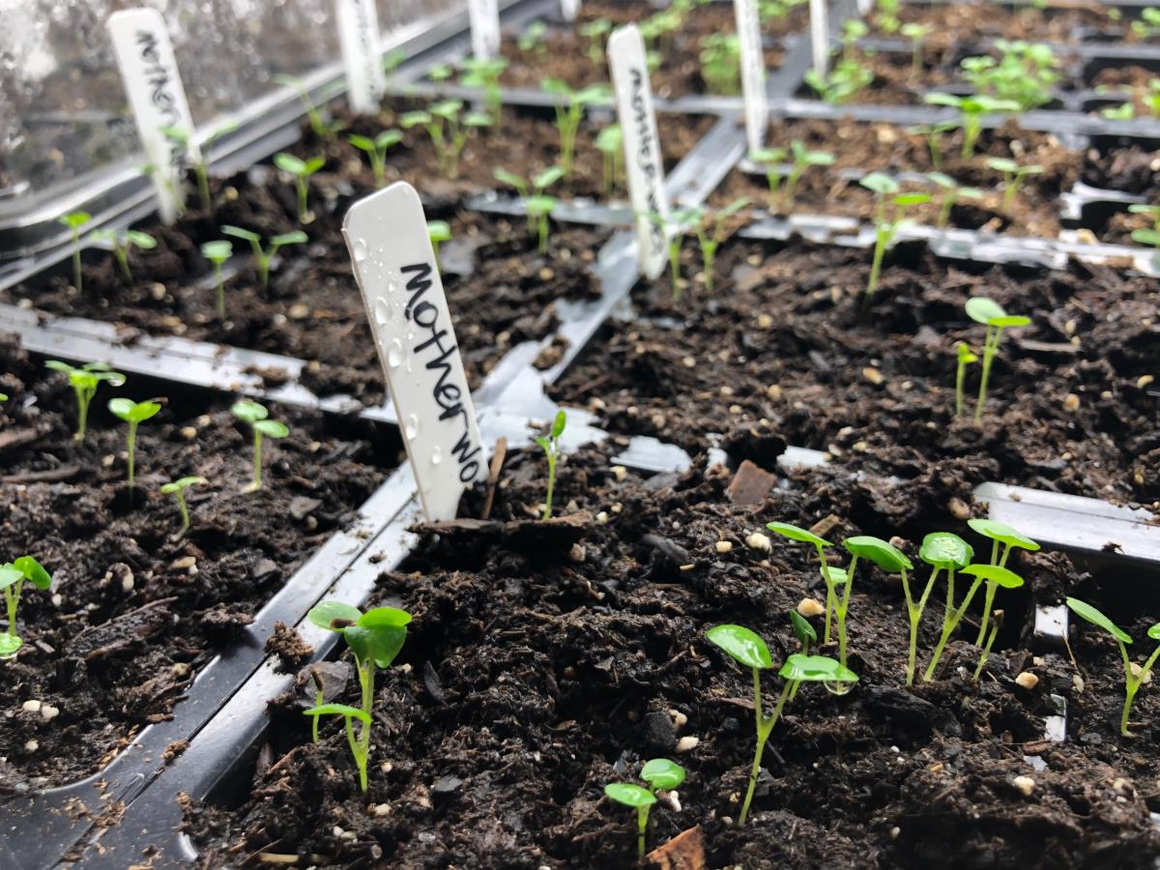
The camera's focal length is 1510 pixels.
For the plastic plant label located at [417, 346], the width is 1.3 centimetres.
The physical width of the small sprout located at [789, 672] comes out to 2.3 centimetres.
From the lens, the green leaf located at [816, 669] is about 22.1 centimetres away.
